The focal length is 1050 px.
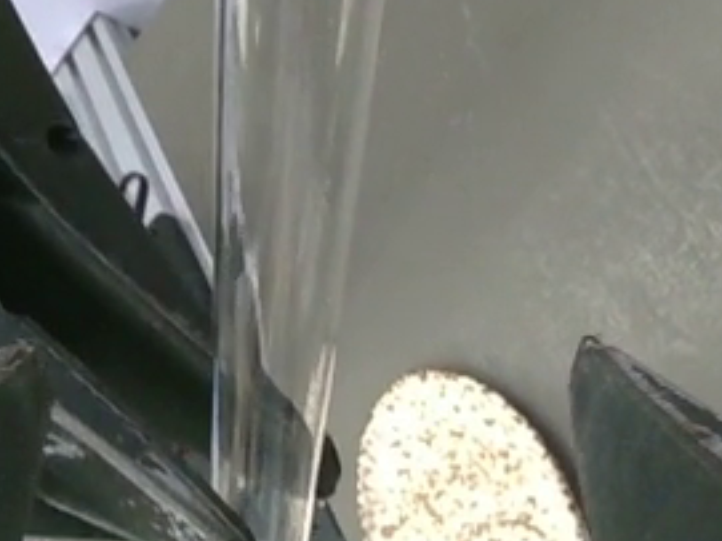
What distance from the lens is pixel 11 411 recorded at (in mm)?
127

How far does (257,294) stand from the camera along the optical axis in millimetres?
135

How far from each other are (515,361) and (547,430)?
0.036 m

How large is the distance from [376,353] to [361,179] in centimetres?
9.9

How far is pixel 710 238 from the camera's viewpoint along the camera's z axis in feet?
1.439

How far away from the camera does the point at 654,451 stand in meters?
0.110

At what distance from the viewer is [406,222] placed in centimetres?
55.1

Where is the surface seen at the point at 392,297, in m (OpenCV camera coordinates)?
(0.016, 0.013, 0.548)

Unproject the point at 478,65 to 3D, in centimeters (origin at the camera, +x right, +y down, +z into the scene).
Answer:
(6.0, -10.6, 53.8)

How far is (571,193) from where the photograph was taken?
0.487 m

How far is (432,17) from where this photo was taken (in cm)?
56.5

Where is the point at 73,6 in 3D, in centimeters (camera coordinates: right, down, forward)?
(-22.1, -20.3, 78.6)

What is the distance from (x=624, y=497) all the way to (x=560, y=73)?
0.406 metres

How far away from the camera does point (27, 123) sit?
19.3 cm

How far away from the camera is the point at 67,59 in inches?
32.02
